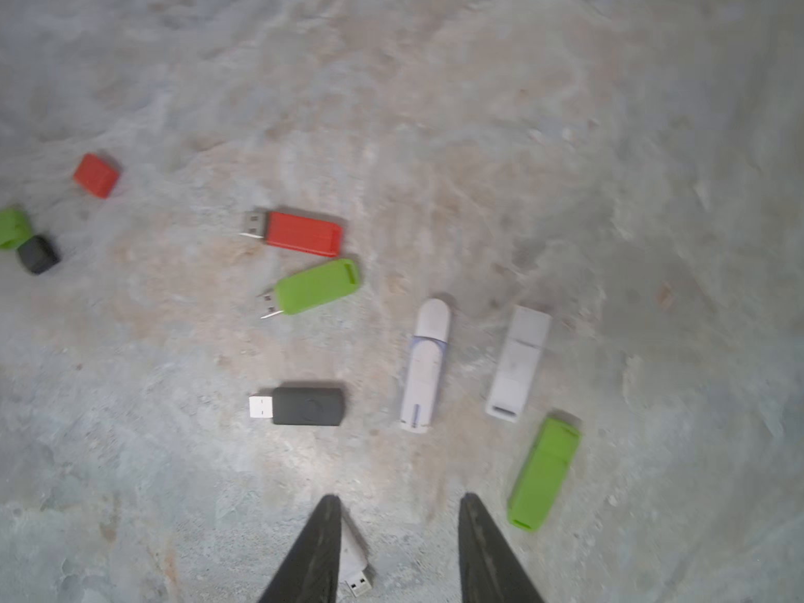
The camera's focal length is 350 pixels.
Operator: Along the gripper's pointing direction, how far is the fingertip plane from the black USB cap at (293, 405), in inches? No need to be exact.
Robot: 4
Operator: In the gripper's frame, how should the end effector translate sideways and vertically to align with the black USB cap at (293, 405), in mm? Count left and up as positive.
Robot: 60, -44
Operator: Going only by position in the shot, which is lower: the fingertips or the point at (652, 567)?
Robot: the point at (652, 567)
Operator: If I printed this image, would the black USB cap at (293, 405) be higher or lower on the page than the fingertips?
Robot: higher
